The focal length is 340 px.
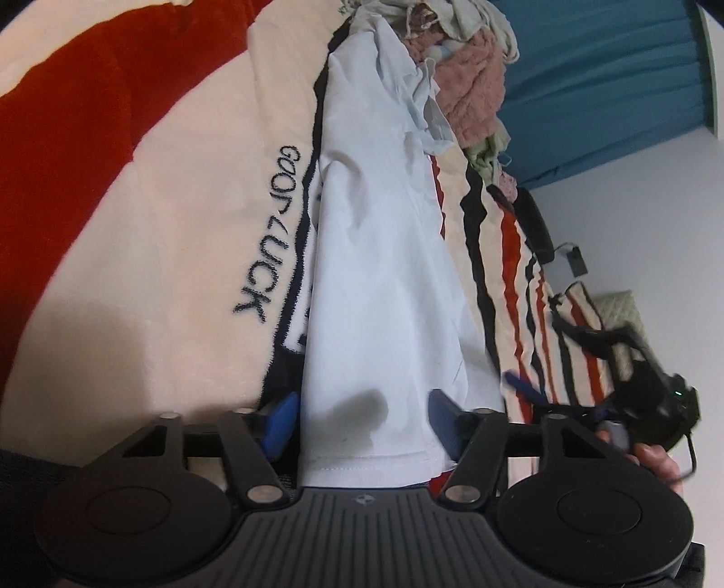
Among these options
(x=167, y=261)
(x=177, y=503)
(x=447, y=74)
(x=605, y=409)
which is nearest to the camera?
(x=177, y=503)

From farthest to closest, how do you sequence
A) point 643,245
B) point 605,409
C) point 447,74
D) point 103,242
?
point 643,245 > point 447,74 > point 605,409 > point 103,242

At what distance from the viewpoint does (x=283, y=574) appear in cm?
4.1

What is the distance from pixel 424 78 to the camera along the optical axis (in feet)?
1.42

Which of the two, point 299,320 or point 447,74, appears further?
point 447,74

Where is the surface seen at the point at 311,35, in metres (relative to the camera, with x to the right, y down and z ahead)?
(-0.071, -0.357, 0.312)

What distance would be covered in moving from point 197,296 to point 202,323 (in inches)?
0.49

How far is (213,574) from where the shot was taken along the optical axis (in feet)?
0.12

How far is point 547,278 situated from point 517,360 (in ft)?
4.37

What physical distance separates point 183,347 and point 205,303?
2.3 cm

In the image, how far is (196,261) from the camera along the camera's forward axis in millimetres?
138

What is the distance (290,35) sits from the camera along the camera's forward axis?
10.58 inches

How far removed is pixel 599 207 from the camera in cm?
163.2

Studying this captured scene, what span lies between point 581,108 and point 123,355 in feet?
7.36

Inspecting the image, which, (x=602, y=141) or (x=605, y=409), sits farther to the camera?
(x=602, y=141)

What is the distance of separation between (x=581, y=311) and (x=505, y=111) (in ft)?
3.86

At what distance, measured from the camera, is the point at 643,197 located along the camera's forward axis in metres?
1.43

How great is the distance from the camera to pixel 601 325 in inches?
49.70

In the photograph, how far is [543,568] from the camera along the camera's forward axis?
0.04 metres

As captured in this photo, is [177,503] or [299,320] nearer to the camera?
[177,503]

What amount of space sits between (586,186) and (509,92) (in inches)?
31.86

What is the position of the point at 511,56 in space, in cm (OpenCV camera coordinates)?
(59.4, -107.7, 98.5)

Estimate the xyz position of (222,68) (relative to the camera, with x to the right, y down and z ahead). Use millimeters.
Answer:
(-98, -170, 167)
